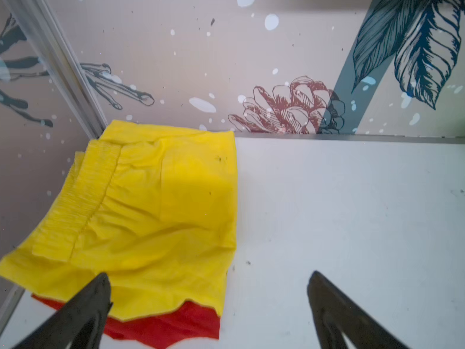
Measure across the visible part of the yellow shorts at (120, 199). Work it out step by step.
Actual span ~ 30.7 cm
Endpoints: (110, 315), (128, 122)
Apparent span = sqrt((128 - 110)**2 + (315 - 122)**2) = 194 px
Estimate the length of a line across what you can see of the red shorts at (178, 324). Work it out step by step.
Actual span ~ 14.3 cm
Endpoints: (110, 336), (219, 317)
Apparent span = sqrt((219 - 110)**2 + (336 - 317)**2) = 111 px
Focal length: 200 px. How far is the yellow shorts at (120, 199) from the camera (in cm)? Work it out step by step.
Depth = focal length * actual span / apparent span = 200 * 30.7 / 194 = 31.6 cm
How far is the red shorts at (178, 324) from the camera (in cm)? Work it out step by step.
Depth = focal length * actual span / apparent span = 200 * 14.3 / 111 = 25.8 cm
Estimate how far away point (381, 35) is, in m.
0.346
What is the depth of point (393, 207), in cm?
34.6
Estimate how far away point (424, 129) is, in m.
0.462
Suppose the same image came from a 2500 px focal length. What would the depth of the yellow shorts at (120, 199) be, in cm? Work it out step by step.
Depth = focal length * actual span / apparent span = 2500 * 30.7 / 194 = 395.6 cm
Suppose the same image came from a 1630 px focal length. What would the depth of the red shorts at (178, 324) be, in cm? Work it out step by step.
Depth = focal length * actual span / apparent span = 1630 * 14.3 / 111 = 210.0 cm
